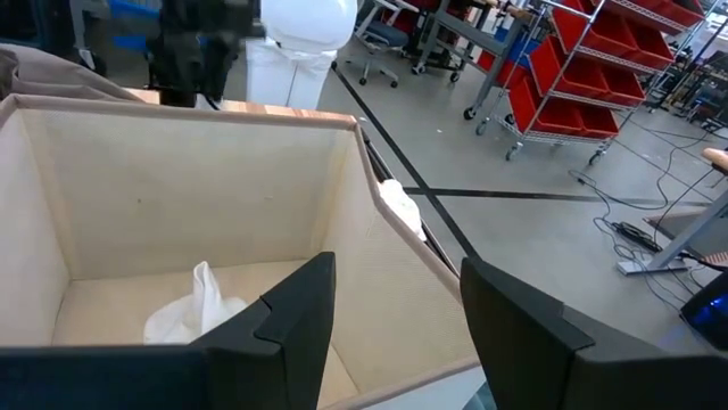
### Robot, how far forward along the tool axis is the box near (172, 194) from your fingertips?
8.7 in.

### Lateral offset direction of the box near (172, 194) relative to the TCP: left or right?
Left.

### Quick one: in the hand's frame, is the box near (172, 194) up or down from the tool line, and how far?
Down by 2.0 in.

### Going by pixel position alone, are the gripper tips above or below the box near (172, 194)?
Below.

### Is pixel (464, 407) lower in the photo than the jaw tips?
Yes.

